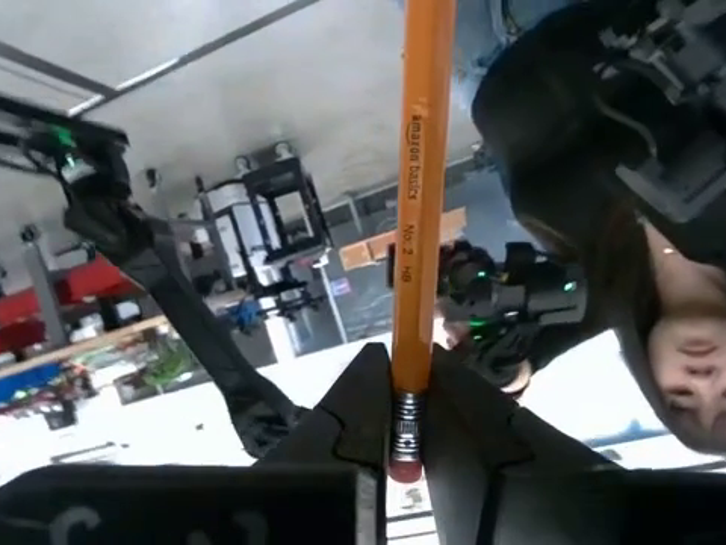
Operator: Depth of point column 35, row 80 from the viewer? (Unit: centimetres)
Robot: 175.0 cm
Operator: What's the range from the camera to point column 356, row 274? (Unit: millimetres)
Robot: 4180 mm
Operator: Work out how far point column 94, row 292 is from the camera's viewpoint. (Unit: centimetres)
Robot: 321.2 cm
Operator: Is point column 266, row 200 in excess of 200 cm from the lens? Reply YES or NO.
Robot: YES
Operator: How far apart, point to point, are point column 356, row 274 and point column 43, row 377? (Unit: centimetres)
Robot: 261.6 cm
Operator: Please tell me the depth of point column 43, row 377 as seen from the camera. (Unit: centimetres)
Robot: 368.6 cm
